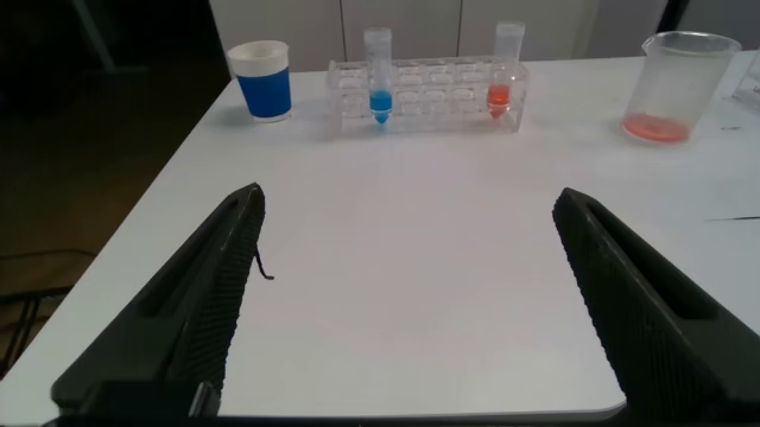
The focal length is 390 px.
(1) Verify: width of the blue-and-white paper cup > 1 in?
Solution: Yep
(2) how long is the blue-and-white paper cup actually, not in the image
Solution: Around 4.2 in, longest side.
